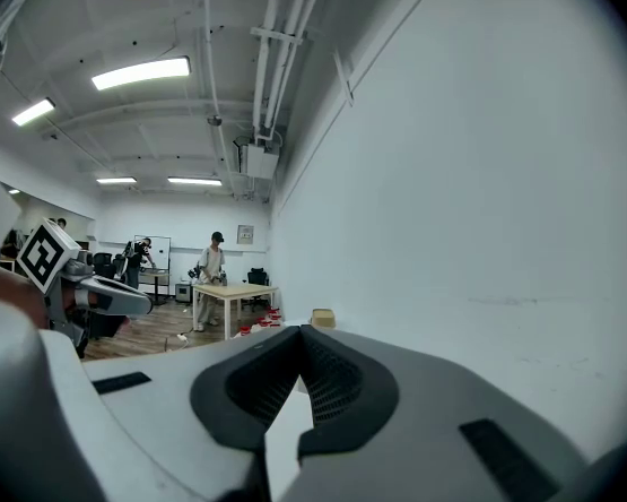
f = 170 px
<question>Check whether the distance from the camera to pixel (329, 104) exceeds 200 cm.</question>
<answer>no</answer>
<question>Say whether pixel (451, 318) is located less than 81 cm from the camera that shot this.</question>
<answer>yes</answer>
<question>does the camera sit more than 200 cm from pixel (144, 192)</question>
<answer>yes</answer>
